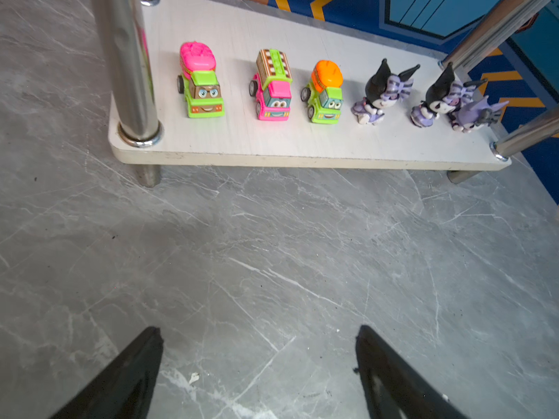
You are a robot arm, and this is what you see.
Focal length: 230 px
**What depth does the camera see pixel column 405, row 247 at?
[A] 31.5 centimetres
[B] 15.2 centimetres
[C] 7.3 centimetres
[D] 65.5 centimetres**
A

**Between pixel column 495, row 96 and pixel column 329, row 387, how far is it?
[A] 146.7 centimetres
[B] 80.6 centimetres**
B

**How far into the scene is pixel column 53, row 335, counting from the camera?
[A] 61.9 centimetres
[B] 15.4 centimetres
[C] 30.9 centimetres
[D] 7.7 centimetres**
B

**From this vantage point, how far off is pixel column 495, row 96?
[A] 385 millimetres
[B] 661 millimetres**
B

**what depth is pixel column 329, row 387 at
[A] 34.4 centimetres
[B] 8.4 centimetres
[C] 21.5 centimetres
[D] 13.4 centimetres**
C

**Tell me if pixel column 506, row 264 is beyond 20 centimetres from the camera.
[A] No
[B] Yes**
B

